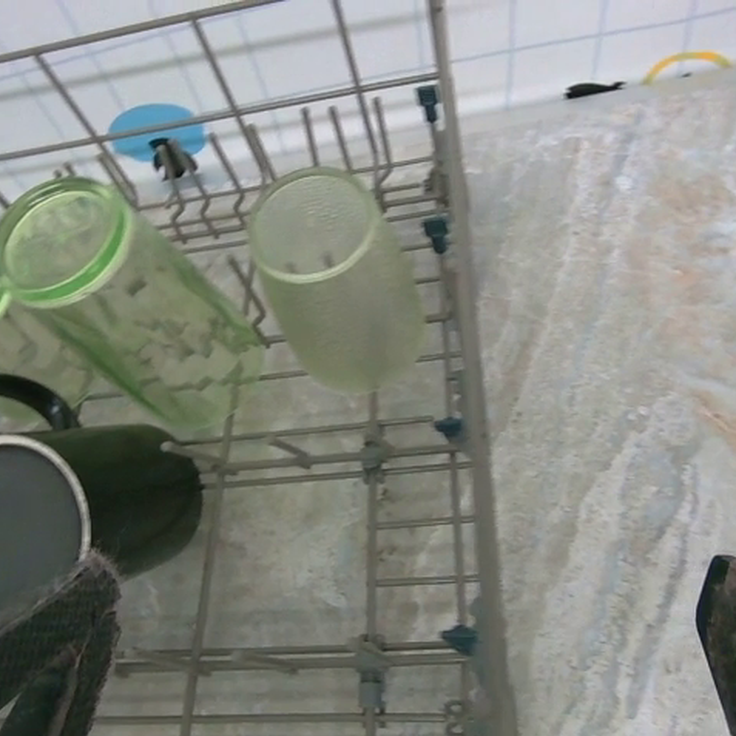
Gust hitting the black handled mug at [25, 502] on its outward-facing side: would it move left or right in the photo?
right
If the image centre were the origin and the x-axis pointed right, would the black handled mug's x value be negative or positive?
negative
